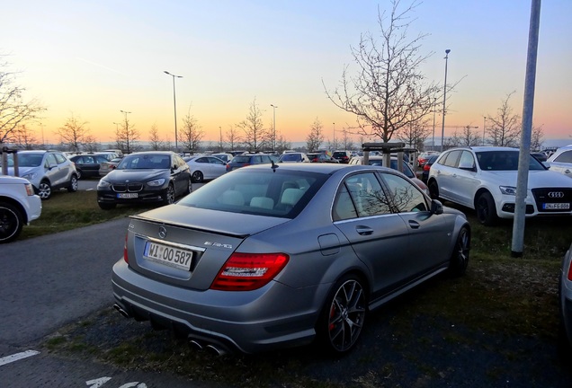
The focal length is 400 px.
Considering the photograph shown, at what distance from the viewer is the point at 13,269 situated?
5.72 meters

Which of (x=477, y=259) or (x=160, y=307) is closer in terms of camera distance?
(x=160, y=307)

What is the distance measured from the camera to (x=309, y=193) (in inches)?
133

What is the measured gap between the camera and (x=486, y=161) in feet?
31.5

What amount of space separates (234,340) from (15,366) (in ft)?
6.26

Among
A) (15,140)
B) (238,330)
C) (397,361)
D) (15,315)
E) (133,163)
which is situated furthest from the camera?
(15,140)

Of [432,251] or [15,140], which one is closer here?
[432,251]

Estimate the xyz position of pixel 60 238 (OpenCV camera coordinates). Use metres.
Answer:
(-4.40, 0.87, 7.83)

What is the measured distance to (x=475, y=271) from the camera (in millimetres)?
5590

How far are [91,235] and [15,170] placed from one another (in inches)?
262

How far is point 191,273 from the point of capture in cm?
285

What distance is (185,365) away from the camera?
3.16 meters

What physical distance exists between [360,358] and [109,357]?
2070mm

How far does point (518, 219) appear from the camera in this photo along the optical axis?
652 cm

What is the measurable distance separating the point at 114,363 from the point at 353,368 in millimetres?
1908

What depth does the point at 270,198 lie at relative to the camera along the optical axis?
3.49m

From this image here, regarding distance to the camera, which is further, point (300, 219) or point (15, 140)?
point (15, 140)

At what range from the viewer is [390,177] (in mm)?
4410

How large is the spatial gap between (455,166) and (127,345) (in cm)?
952

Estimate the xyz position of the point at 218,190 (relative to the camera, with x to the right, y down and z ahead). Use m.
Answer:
(-0.66, -0.03, 3.90)

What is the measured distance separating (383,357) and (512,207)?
247 inches

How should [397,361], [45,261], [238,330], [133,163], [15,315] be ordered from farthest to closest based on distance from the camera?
[133,163] > [45,261] > [15,315] > [397,361] > [238,330]

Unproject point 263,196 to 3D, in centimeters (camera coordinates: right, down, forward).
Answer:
(-20, 2, 355)
